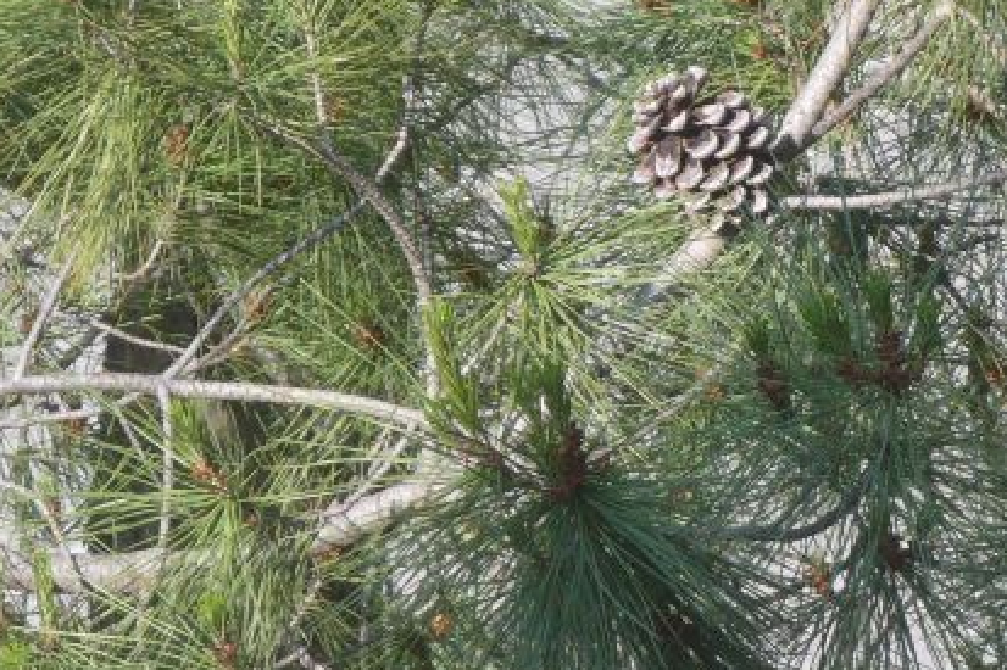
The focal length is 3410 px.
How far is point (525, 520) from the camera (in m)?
1.431
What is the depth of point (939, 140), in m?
1.832
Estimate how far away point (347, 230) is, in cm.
182.3
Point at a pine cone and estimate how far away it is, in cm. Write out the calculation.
Location: (703, 147)
Edge pixels: (642, 93), (769, 205)
Size in pixels = sqrt((769 - 642)^2 + (205 - 93)^2) = 169 px
Actual size ≈ 7.7 cm
Depth = focal length * actual size / size in pixels = 3410 * 7.7 / 169 = 155.4 cm
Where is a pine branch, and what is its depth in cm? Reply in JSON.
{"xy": [952, 186], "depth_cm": 156.2}
